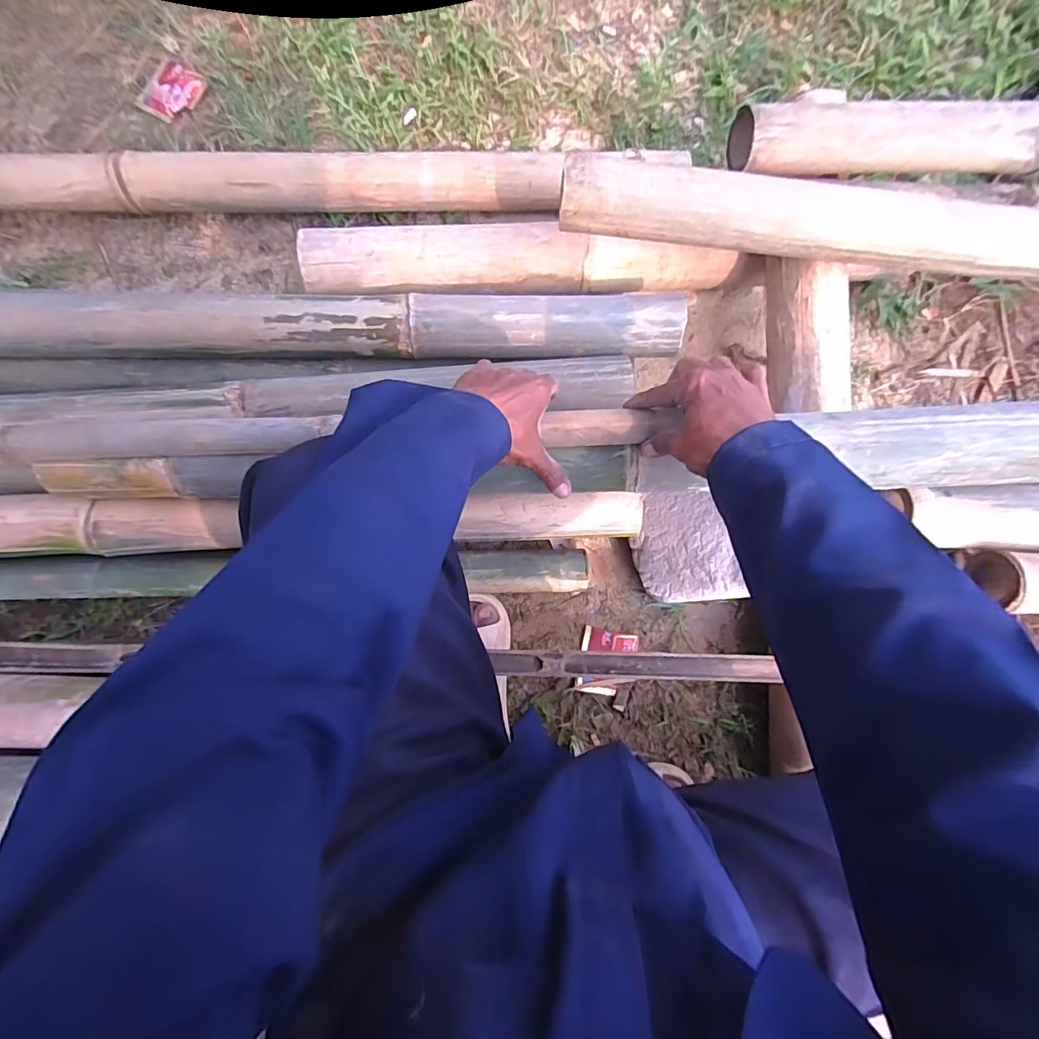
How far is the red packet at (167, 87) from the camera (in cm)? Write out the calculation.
Edges: (189, 67), (156, 117)
Actual size ≈ 8.4 cm
Apparent size = √((189 − 156)² + (117 − 67)²) = 60 px
Focal length ≈ 510 px
Depth = focal length × actual size ÷ apparent size = 510 × 8.4 ÷ 60 = 71.4 cm
